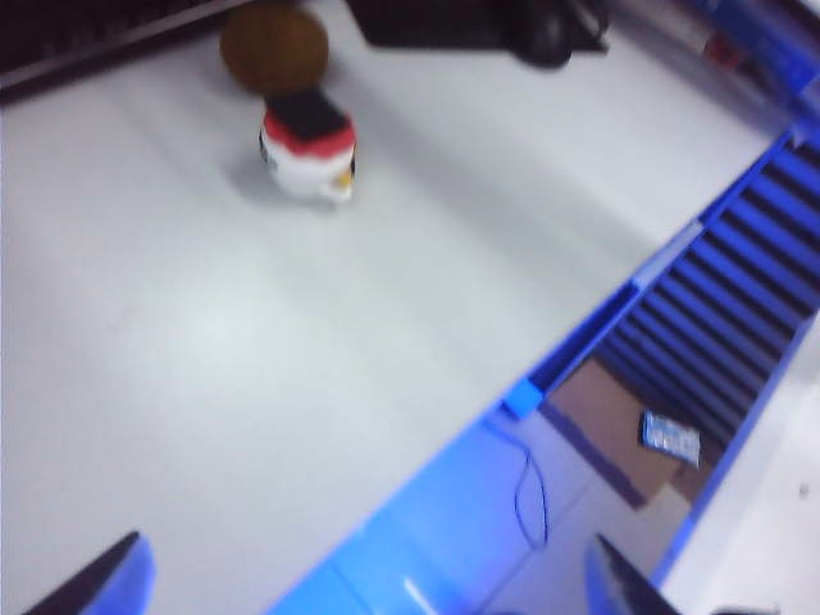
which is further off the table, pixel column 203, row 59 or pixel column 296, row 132 Pixel column 296, row 132
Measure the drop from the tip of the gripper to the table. 6.2 inches
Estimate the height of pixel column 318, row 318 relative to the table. 0.0 inches
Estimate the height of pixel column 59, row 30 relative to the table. 1.3 inches
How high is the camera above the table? 10.0 inches
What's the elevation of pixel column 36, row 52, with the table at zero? 1.0 inches
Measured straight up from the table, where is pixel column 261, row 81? 0.7 inches
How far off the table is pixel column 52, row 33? 1.3 inches
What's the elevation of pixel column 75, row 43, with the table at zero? 1.0 inches
